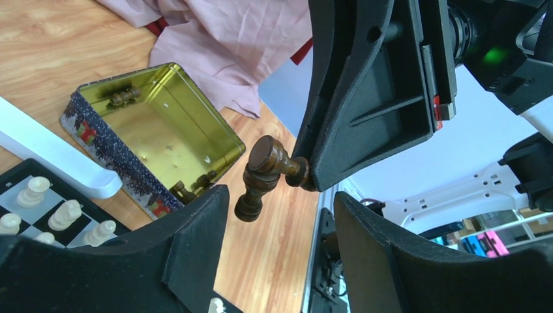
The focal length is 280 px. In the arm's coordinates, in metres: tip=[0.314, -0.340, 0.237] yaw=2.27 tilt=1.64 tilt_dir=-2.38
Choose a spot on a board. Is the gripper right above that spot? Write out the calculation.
Board: pixel (35, 215)
Spot straight below the gripper: (280, 194)
Error right in the picture: about -0.093 m
Error up in the picture: about 0.038 m (measured parallel to the ground, though from here the point appears below the landing spot)
Picture right, in the arm's axes = (cos(yaw), sin(yaw)) = (cos(2.27), sin(2.27)) = (-0.644, 0.765)
Picture up, in the arm's axes = (-sin(yaw), cos(yaw)) = (-0.765, -0.644)
Move = error right * picture right + error up * picture up = -0.093 * (-0.644, 0.765) + 0.038 * (-0.765, -0.644) = (0.031, -0.096) m
New position = tip + move = (0.314, -0.340) + (0.031, -0.096) = (0.345, -0.436) m
Length of the move = sqrt(0.031^2 + (-0.096)^2) = 0.101 m
Lined up (within 0.02 m)? 0.101 >= 0.02, so no
